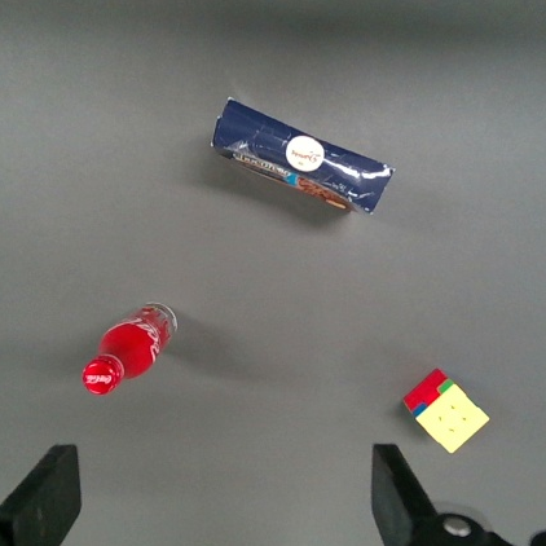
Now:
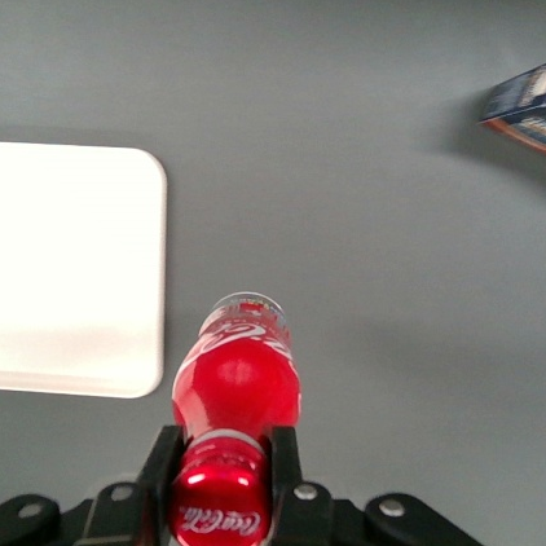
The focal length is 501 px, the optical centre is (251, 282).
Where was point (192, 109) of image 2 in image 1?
out of view
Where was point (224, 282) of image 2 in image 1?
[0, 306]
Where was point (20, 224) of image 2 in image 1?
out of view
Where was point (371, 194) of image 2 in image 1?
[129, 223]
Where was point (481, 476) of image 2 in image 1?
[257, 487]
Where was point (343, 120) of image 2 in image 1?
[97, 156]
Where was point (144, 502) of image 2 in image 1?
on the gripper
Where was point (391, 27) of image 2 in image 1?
[134, 72]
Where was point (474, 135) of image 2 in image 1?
[218, 167]
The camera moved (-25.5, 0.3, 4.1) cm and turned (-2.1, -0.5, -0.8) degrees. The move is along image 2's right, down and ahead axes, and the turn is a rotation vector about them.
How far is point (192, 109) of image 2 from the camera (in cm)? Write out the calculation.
In image 1: out of view, so can't triangulate
Estimated depth ≈ 50.3 cm
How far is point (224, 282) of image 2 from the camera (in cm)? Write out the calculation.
In image 1: (0, 306)
Lens distortion: small
Without the rotation = (0, 306) rotated by (2.1, 0.5, 0.8) degrees = (6, 284)
Disparity in x = 6 - 224 = -218 px
Pixels from centre = 6 - 251 = -245 px
Depth = (focal length · move right - pixels from centre · move ahead) / disparity = (501 · (-25.5) - (-245) · 4.1) / (-218) = (-12775.5 - (-1004.5)) / (-218) = -11771 / (-218) = 54.0 cm
